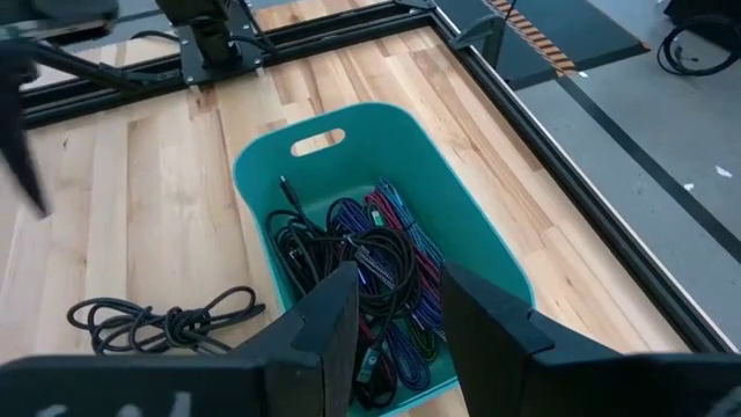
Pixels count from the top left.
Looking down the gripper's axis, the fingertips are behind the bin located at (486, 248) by 0.19 m.
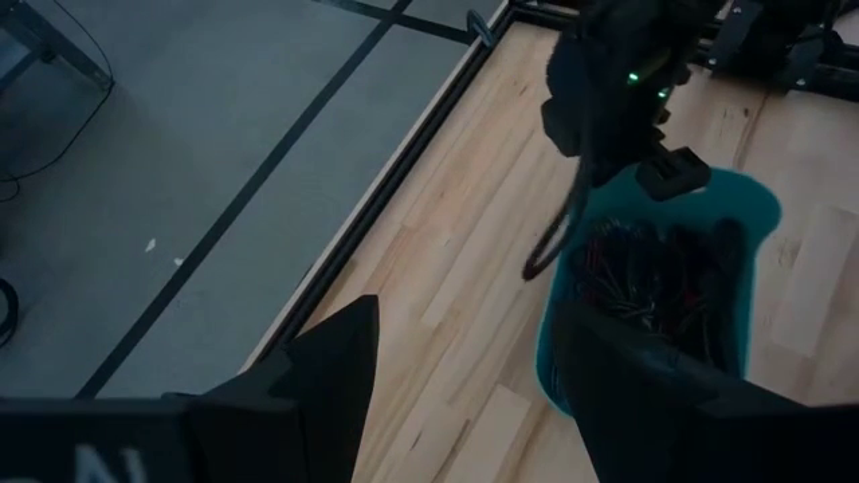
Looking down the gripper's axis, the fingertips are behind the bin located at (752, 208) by 0.29 m.
